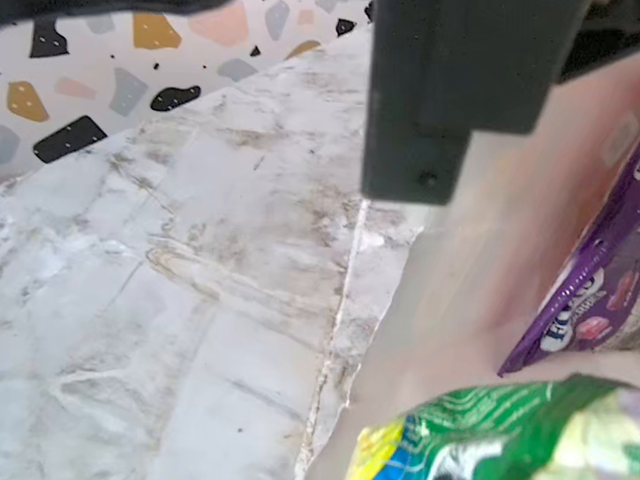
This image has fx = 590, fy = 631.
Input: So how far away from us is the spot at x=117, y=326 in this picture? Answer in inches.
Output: 17 in
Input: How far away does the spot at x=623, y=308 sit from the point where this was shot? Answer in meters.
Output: 0.24 m
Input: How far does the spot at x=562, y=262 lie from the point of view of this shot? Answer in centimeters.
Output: 22 cm
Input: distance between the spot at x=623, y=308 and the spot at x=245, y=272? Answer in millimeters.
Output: 255 mm
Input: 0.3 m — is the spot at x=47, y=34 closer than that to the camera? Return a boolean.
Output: False
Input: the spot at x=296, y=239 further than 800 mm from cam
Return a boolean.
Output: False
